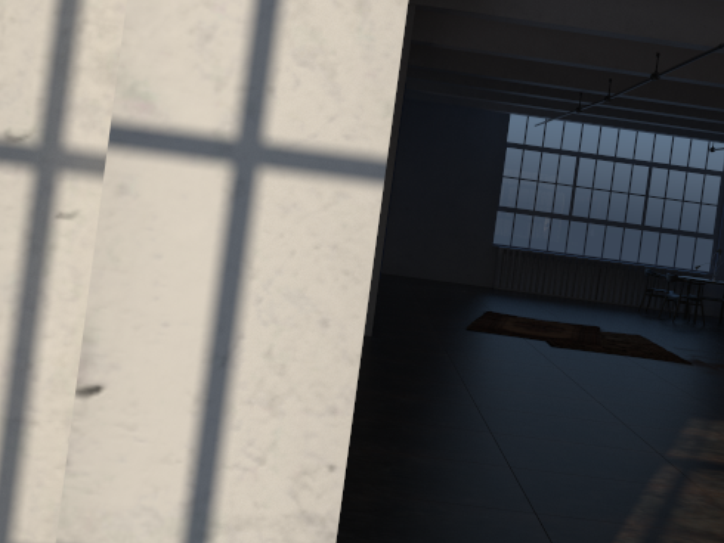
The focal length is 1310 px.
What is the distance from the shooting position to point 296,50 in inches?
75.2

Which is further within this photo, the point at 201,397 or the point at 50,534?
the point at 50,534

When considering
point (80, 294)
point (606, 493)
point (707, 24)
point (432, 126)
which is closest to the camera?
point (80, 294)

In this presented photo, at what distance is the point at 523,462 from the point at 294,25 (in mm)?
5883

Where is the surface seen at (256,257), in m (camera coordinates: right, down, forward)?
(-0.15, -0.02, 1.93)

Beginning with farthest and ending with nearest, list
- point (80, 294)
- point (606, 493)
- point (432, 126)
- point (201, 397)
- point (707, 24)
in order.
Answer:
1. point (432, 126)
2. point (707, 24)
3. point (606, 493)
4. point (80, 294)
5. point (201, 397)

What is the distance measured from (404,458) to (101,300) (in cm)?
541

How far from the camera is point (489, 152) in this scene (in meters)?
26.5

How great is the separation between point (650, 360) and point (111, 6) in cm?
1344

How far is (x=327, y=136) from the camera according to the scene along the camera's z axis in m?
1.92

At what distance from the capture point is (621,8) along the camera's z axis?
43.9ft

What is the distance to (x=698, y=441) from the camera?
9.12 meters

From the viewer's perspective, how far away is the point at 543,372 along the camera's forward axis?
40.2 ft

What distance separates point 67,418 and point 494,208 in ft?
81.2

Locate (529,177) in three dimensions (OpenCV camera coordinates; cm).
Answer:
(344, -193, 2665)

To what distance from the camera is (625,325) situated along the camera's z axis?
20.4 meters

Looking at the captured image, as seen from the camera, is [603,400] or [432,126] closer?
[603,400]

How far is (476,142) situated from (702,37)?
1317 centimetres

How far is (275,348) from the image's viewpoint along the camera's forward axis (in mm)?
1934

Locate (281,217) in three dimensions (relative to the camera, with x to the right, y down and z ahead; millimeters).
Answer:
(-117, -79, 1924)

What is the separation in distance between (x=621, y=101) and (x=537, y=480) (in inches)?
582

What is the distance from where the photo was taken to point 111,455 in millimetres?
1942
